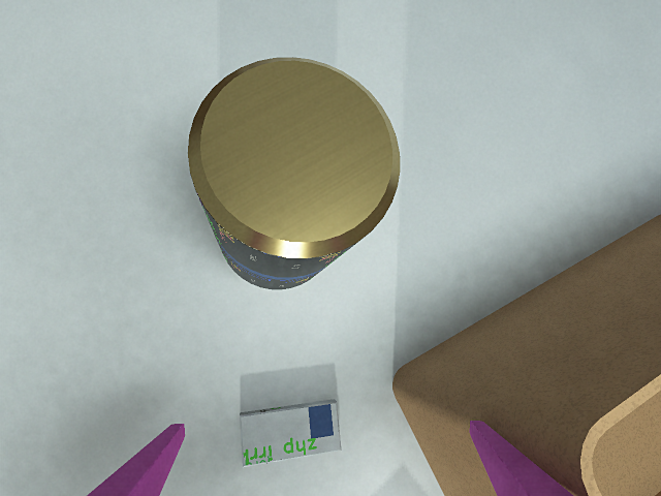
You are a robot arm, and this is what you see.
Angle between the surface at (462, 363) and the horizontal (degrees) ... 90 degrees
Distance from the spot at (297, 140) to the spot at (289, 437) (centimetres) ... 16 cm
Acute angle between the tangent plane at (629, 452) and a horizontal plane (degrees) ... 0 degrees
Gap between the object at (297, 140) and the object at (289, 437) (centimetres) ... 6 cm
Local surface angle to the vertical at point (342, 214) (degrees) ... 90 degrees
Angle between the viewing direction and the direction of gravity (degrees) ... 15 degrees
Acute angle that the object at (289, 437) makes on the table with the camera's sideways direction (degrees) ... 6 degrees
